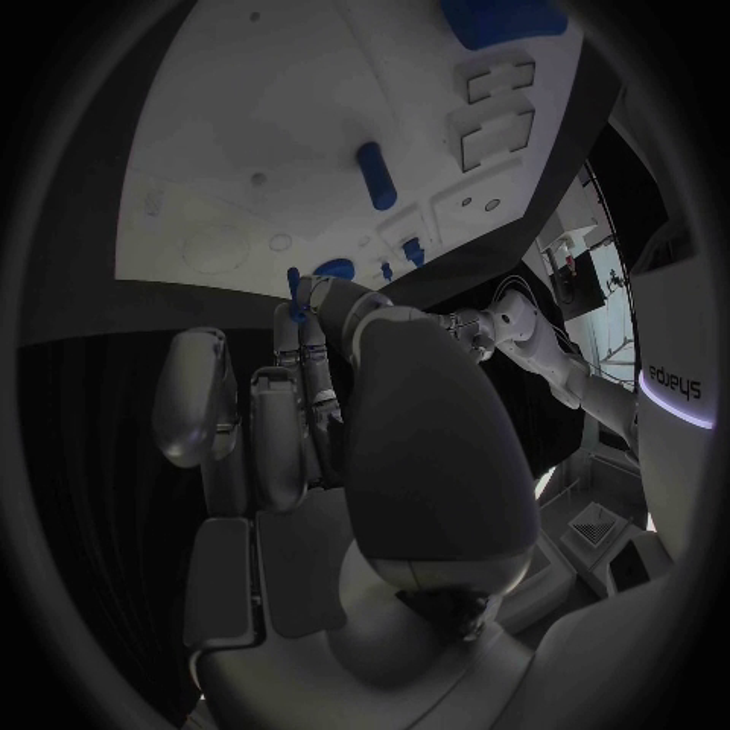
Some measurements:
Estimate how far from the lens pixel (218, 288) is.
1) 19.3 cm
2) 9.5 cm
1
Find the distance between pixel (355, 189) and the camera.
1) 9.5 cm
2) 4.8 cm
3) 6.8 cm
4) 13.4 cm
4
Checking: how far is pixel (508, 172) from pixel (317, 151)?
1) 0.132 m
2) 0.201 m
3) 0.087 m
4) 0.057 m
2
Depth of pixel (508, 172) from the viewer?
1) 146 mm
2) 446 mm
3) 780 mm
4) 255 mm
1
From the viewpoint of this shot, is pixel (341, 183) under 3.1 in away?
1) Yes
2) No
2
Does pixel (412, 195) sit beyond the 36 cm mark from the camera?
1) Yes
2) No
2
